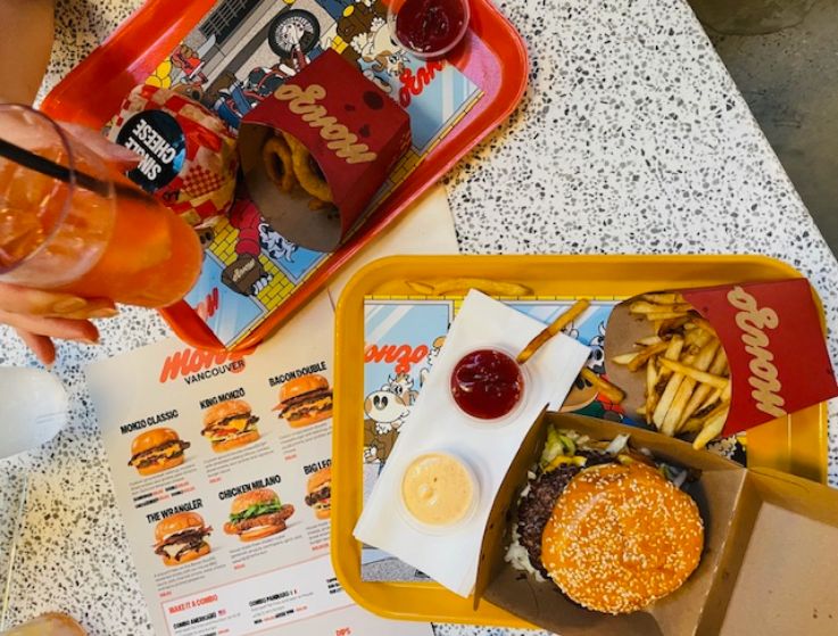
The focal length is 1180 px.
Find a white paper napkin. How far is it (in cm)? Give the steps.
Location: (466, 438)
Edge pixels: (405, 561), (525, 315)
Apparent span = √((525 − 405)² + (561 − 315)²) = 274 px
Real span ≈ 20.9 cm
Distance = focal length × real span / apparent span = 1180 × 20.9 / 274 = 90.0 cm
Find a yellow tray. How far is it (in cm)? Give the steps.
Location: (544, 280)
Edge pixels: (332, 468), (799, 273)
Apparent span = √((799 − 332)² + (468 − 273)²) = 506 px
Real span ≈ 39.0 cm
Distance = focal length × real span / apparent span = 1180 × 39.0 / 506 = 90.9 cm
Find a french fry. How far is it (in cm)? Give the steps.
Location: (467, 286)
Edge pixels: (407, 285), (531, 289)
Apparent span = √((531 − 407)² + (289 − 285)²) = 124 px
Real span ≈ 9.5 cm
Distance = focal length × real span / apparent span = 1180 × 9.5 / 124 = 90.4 cm
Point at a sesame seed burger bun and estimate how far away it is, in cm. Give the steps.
Location: (621, 538)
Edge pixels: (542, 561), (699, 514)
Apparent span = √((699 − 542)² + (561 − 514)²) = 164 px
Real span ≈ 11.6 cm
Distance = focal length × real span / apparent span = 1180 × 11.6 / 164 = 83.5 cm
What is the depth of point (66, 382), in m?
0.960
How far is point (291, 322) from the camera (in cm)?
93.8
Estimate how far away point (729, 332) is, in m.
0.820
